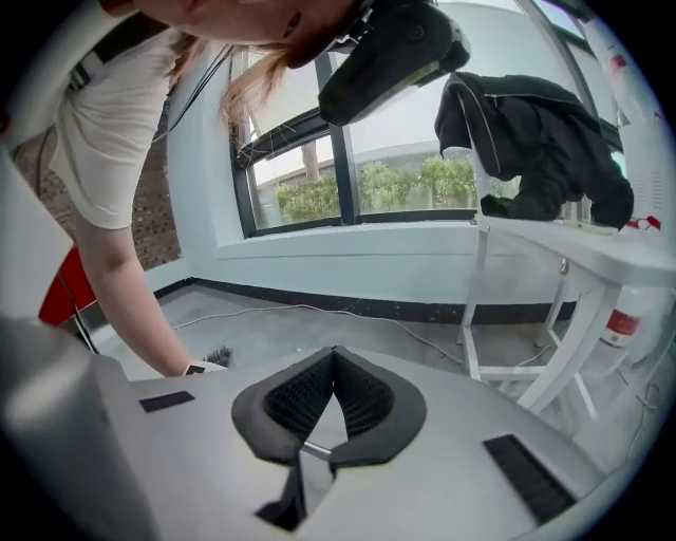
In this picture, how far from the camera is pixel (431, 273)? Answer in inches.
20.4

If I drew a straight line from pixel (431, 273) to pixel (363, 138), how long would it be? Answer in inches.
30.8

If I drew a straight line from pixel (445, 256) to pixel (211, 338), how long would it be? Answer in inches.
41.3

Who's farther from the camera here, pixel (445, 256) or pixel (335, 239)?
pixel (335, 239)

What is the depth value of pixel (261, 318)? Answer in inches.
29.5

farther from camera: pixel (211, 338) or pixel (389, 191)?
pixel (389, 191)

